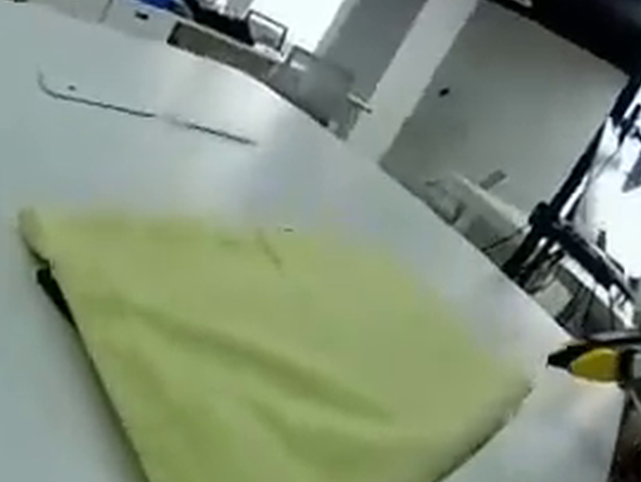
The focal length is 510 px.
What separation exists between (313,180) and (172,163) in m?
0.25

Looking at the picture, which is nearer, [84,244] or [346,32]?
[84,244]

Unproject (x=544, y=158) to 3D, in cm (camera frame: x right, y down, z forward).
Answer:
(227.2, -85.8, 467.6)

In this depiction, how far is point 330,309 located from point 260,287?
0.184ft

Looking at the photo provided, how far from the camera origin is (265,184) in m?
0.53

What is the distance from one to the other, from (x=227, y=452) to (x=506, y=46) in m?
5.58

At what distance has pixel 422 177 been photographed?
5383 mm

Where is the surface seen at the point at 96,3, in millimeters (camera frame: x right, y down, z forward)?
(-994, -1158, 2024)

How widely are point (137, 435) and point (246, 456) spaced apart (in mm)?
48

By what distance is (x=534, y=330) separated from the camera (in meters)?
0.68

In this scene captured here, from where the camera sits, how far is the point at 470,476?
10.87 inches

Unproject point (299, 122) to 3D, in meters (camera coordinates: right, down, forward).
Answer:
(-0.039, -0.243, 1.018)

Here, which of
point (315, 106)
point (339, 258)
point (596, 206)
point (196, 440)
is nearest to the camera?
point (196, 440)

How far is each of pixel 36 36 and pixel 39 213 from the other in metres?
0.54

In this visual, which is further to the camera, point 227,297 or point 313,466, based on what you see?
point 227,297

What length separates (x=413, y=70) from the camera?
4478mm

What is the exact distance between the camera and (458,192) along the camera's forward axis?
8.206ft

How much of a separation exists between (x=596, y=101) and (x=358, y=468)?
207.09 inches

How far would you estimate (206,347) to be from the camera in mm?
238

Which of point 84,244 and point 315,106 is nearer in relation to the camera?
point 84,244

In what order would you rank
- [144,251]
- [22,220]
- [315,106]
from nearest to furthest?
[22,220] → [144,251] → [315,106]

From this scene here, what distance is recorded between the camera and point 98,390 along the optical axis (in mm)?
179

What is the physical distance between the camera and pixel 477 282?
2.289 feet
